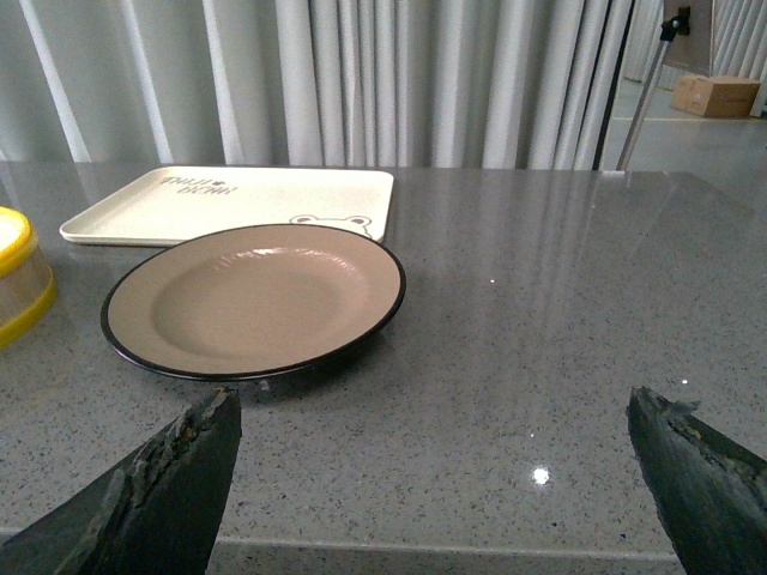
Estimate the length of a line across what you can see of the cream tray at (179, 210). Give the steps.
Real span ≈ 38.3 cm
Edges: (90, 206), (388, 206)
Apparent span = 388 − 90 = 298 px
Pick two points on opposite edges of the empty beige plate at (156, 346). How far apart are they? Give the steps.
Real span ≈ 21.6 cm
Edges: (100, 324), (406, 282)
Apparent span = √((406 − 100)² + (324 − 282)²) = 309 px
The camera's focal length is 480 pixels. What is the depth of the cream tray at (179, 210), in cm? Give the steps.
Distance = focal length × real span ÷ apparent span = 480 × 38.3 ÷ 298 = 61.7 cm
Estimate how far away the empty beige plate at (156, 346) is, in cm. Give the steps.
Distance = focal length × real span ÷ apparent span = 480 × 21.6 ÷ 309 = 33.6 cm
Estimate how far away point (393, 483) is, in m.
0.267
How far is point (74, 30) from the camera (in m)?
0.739
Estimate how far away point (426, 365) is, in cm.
35.9
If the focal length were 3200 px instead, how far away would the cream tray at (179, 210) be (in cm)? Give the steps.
Distance = focal length × real span ÷ apparent span = 3200 × 38.3 ÷ 298 = 411.3 cm
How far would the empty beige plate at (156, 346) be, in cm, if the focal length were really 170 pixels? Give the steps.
Distance = focal length × real span ÷ apparent span = 170 × 21.6 ÷ 309 = 11.9 cm
